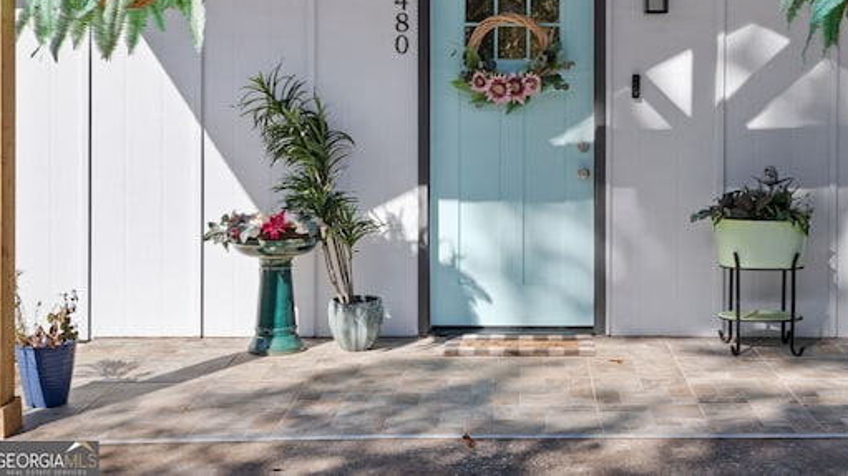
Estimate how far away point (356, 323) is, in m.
5.414
